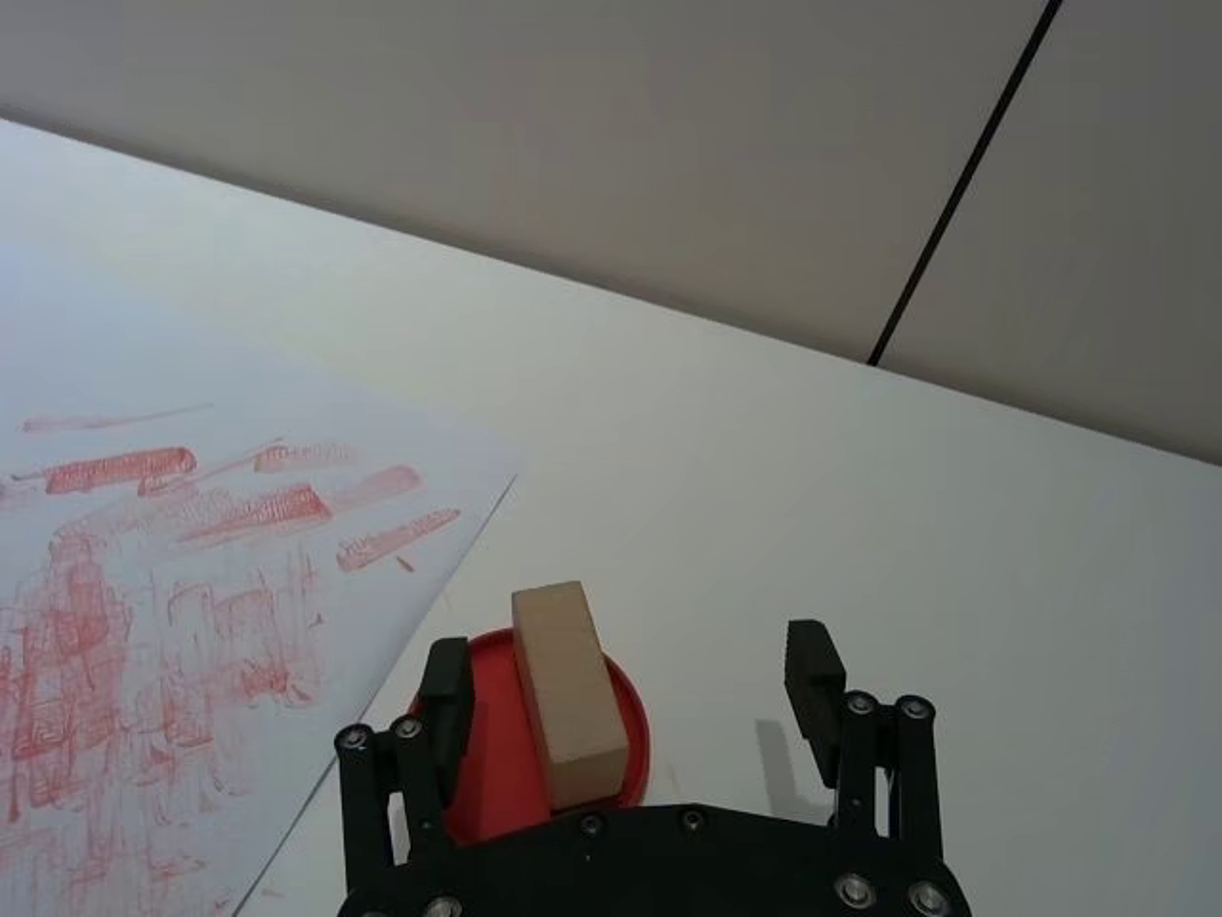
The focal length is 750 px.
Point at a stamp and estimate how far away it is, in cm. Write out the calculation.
Position in the image: (566, 690)
Opposite edges: (544, 587), (596, 798)
Apparent span = √((596 − 544)² + (798 − 587)²) = 217 px
Real span ≈ 5.2 cm
Depth = focal length × real span / apparent span = 750 × 5.2 / 217 = 18.0 cm
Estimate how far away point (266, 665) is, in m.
0.22
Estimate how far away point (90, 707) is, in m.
0.20
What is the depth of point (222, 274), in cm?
31.8
